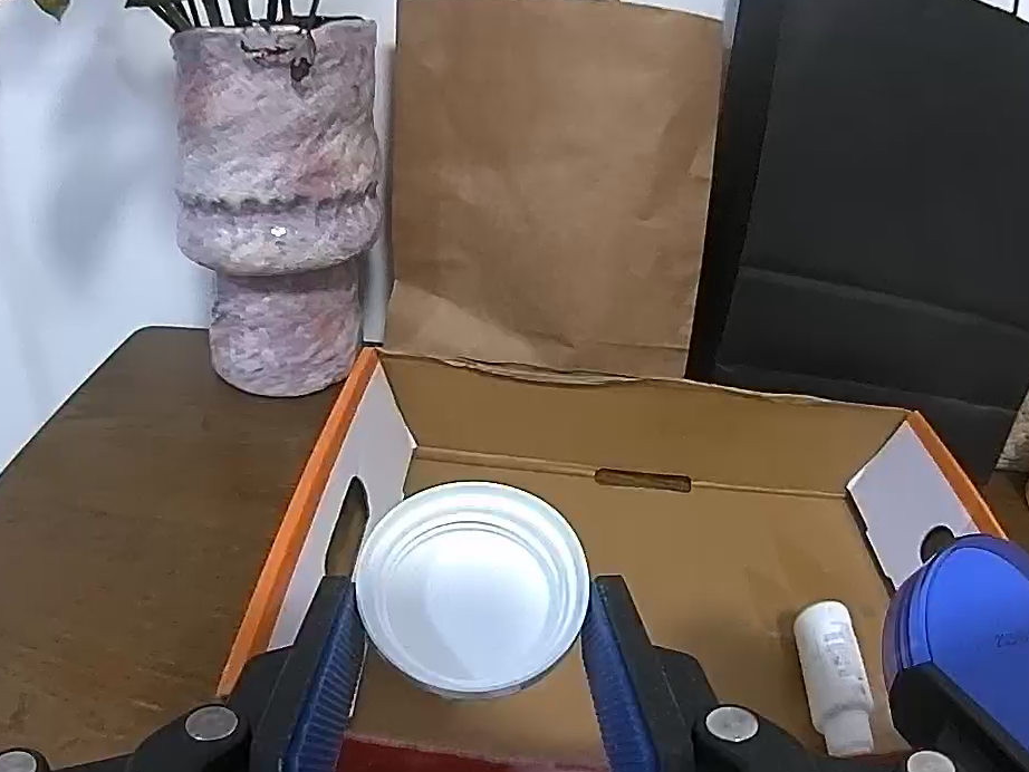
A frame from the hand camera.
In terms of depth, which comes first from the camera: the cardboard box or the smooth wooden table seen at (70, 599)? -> smooth wooden table
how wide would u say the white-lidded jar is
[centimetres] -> 4.0
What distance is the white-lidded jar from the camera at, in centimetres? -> 11.6
